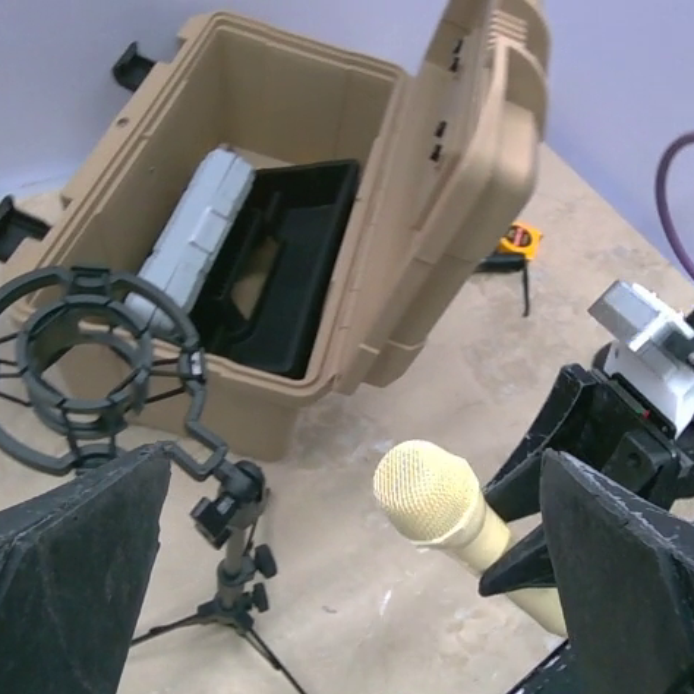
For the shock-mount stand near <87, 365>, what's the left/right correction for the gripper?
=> Left: 23.0 cm.
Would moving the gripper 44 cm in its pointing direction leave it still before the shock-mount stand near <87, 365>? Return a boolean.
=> False
